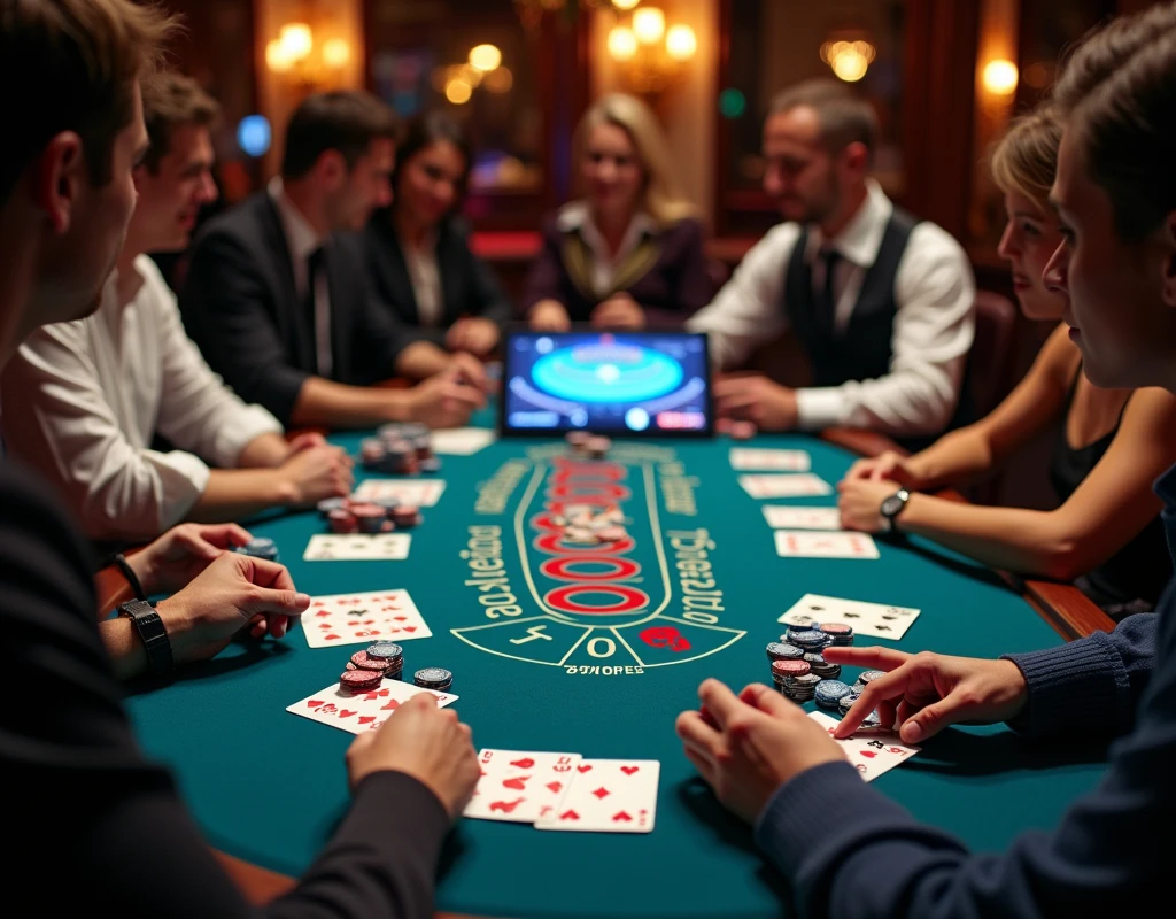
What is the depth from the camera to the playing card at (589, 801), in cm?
126.4
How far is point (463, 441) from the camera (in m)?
3.145
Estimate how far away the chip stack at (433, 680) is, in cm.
153.5
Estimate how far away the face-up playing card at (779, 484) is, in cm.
267.4
